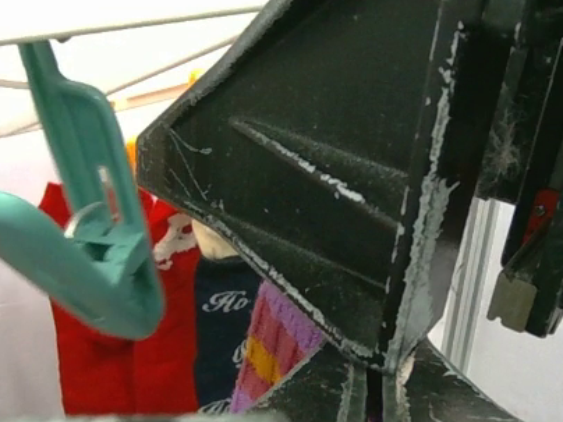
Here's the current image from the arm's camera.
In the comparison between the spot at pixel <3, 389> and the spot at pixel <432, 222>, the closer to the camera is the spot at pixel <432, 222>.
The actual distance between the spot at pixel <3, 389> and the spot at pixel <432, 222> is close to 560 mm.
The distance of the spot at pixel <314, 220> from the spot at pixel <326, 48> is about 29 mm.
From the lens, the spot at pixel <314, 220> is about 106 mm away.
The spot at pixel <99, 404> has a depth from the camera of 469 mm.
The range from the camera to the spot at pixel <289, 13> is 96 mm.
The spot at pixel <326, 48> is at a depth of 96 mm.
